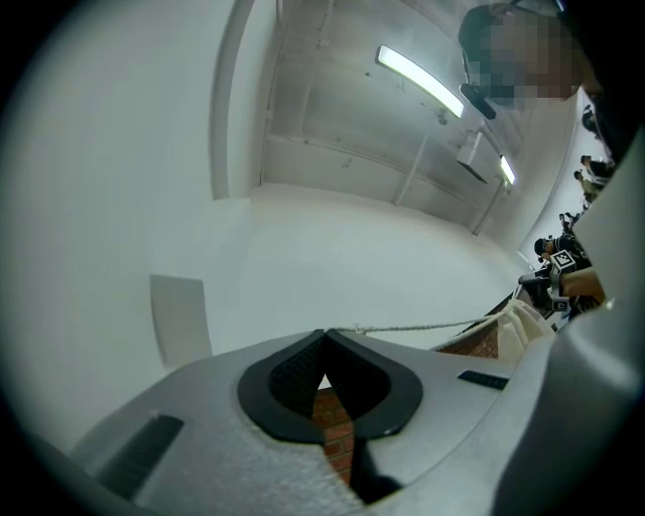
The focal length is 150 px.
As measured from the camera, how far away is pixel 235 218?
519 millimetres

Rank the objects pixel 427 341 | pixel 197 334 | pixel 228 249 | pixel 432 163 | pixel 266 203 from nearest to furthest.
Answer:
pixel 197 334
pixel 228 249
pixel 427 341
pixel 266 203
pixel 432 163

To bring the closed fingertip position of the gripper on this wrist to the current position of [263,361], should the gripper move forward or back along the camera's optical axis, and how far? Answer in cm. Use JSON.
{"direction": "back", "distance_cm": 4.6}

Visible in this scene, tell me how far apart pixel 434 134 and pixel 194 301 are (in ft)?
9.245

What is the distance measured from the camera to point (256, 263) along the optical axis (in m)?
0.628

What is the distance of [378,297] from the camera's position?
24.99 inches

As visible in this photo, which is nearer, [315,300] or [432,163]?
[315,300]

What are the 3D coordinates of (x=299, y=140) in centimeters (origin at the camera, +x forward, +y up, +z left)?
(131.5, 116.3, 22.0)

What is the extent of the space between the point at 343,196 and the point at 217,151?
1323 mm

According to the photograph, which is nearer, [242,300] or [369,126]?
[242,300]

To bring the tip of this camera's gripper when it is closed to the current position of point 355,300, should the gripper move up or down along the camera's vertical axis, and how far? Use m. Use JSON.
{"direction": "down", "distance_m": 0.132}

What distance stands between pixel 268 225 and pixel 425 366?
3.014 feet

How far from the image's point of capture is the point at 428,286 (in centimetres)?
76.8

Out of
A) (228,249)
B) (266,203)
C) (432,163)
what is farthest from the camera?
(432,163)

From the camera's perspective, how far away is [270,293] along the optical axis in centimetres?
53.9

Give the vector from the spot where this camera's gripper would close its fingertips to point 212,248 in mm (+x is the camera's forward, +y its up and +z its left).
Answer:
(260, 73, 312)

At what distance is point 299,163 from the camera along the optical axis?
1.406 meters

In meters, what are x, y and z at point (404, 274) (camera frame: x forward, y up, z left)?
(0.798, -0.109, -0.471)

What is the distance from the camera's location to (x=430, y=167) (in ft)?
5.889

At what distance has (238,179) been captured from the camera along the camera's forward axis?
74.0cm

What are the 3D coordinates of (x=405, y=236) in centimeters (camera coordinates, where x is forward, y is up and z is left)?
(120.1, 16.5, -71.8)

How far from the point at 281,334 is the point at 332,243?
563 mm

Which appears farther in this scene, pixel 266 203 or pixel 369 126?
pixel 369 126

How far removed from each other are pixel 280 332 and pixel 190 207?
0.527 meters

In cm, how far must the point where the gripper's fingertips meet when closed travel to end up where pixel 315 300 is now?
46.8

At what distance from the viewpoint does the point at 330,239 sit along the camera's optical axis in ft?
2.939

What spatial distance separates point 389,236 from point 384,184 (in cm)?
96.3
